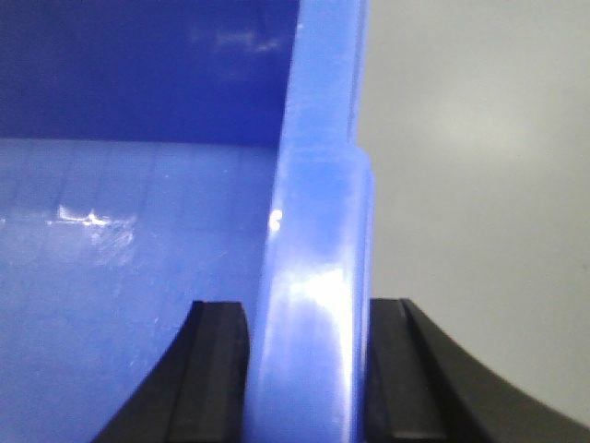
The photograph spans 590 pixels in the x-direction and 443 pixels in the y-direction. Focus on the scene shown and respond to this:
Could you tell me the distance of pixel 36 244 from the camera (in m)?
0.30

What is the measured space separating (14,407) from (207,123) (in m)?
0.20

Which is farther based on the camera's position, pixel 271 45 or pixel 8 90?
pixel 8 90

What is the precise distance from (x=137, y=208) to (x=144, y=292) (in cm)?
5.5

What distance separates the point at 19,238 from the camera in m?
0.31

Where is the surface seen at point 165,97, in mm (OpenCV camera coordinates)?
(-74, -63, 261)

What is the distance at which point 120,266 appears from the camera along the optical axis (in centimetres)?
28.0

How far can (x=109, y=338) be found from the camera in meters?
0.27

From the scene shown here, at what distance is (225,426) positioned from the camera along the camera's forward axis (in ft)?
0.25

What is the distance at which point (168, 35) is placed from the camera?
0.22m

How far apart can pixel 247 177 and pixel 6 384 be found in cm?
18.7

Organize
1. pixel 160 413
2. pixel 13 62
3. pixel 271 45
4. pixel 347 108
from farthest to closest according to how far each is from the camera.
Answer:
pixel 13 62
pixel 271 45
pixel 347 108
pixel 160 413

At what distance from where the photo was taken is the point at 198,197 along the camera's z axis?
0.978 feet

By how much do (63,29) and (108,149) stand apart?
10.6 centimetres

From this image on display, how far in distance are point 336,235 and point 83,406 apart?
22.9 cm

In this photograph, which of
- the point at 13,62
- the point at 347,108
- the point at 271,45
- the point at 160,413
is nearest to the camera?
the point at 160,413

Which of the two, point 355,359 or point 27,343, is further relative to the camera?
point 27,343

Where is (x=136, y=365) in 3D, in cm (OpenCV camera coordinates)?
(-9.0, 9.0, 26.2)

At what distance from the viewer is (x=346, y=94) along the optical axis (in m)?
0.11

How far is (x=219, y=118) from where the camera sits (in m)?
0.28

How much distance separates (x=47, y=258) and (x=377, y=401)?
276 mm

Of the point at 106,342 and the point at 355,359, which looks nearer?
the point at 355,359

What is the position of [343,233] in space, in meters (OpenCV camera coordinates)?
(0.011, 0.006, 0.107)
